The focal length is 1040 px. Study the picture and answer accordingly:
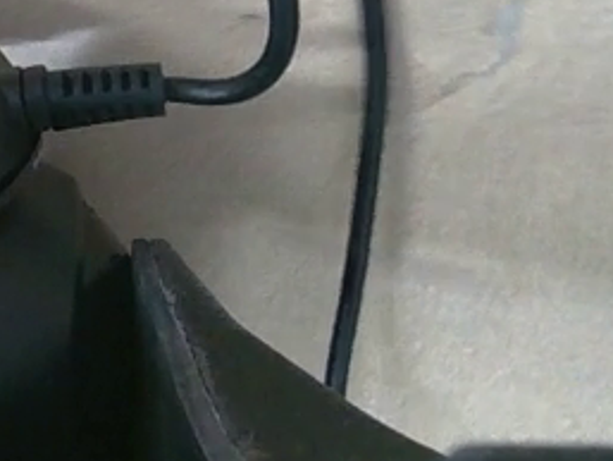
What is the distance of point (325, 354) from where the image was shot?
17.8cm

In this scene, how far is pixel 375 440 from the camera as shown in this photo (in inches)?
3.31

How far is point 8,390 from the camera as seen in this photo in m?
0.10

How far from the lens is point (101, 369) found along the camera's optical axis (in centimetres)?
11.6

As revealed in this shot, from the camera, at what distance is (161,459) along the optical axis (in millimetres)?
98

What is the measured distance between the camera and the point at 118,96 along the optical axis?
13.2 cm

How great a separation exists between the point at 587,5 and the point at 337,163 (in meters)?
0.04

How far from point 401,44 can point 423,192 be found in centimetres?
2.3

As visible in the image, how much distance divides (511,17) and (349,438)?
0.08 m

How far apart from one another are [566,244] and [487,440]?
3.8 centimetres

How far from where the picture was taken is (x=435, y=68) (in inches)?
5.88

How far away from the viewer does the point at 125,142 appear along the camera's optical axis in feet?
0.54

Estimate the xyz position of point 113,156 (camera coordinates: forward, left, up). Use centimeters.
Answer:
(16.8, 3.2, 1.2)

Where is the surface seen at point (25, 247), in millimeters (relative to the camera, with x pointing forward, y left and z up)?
(113, 31, -2)

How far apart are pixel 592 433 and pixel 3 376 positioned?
10.1cm

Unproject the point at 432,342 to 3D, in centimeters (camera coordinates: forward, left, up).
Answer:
(17.2, -1.8, -1.7)

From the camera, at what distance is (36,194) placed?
121mm
